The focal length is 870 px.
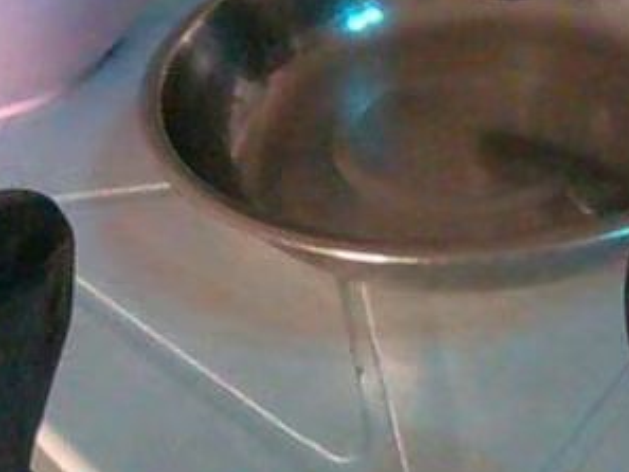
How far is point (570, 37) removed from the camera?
24.2cm

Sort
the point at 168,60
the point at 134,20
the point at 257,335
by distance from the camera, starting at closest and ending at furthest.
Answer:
the point at 257,335, the point at 168,60, the point at 134,20

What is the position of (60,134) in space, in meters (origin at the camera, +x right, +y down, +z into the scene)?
(-0.078, -0.031, 0.257)

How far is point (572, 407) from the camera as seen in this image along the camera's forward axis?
0.153 meters

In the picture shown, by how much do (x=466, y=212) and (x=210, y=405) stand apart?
0.257 ft

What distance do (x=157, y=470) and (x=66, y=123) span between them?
135mm

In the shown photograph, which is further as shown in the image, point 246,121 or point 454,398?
point 246,121

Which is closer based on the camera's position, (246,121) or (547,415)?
(547,415)

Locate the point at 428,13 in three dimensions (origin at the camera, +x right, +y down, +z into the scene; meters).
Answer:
(0.034, -0.067, 0.258)

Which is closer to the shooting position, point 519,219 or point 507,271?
point 507,271

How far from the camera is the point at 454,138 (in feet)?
0.746

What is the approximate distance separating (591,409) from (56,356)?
0.097 meters

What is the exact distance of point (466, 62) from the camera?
246 mm

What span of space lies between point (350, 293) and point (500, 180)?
0.176ft

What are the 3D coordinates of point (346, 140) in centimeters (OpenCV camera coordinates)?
(0.8, -2.6, 23.5)

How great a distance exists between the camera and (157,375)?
179 mm

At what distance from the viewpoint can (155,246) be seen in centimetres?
20.9

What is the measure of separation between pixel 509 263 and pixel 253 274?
0.202 feet

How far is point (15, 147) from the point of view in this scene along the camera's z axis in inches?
10.17

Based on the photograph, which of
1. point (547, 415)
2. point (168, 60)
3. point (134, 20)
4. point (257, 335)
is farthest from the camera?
point (134, 20)

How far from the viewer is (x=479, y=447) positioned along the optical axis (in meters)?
0.151

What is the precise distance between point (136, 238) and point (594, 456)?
4.67 inches

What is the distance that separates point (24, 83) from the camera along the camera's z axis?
0.853 feet
